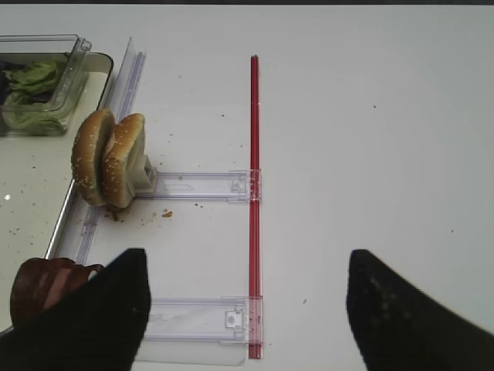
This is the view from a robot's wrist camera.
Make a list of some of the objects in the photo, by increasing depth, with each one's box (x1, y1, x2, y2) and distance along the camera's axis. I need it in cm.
1. dark brown round object: [10, 258, 103, 327]; 27.7 cm
2. red strip: [249, 56, 262, 359]; 31.0 cm
3. sesame seed bun: [71, 109, 116, 206]; 32.3 cm
4. sesame seed bun: [101, 114, 145, 209]; 33.3 cm
5. beige tray: [0, 53, 113, 328]; 41.6 cm
6. green lettuce: [3, 60, 66, 135]; 47.0 cm
7. clear plastic container: [0, 35, 91, 135]; 47.3 cm

